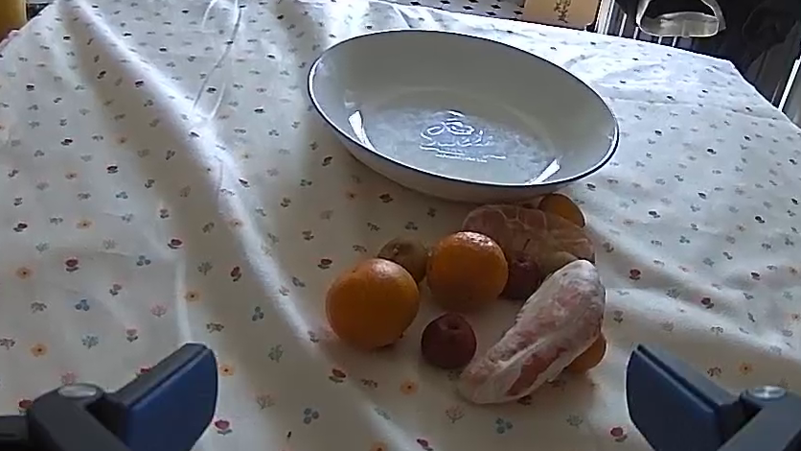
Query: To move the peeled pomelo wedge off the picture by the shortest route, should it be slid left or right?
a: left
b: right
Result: b
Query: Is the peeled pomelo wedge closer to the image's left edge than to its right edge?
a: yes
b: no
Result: b
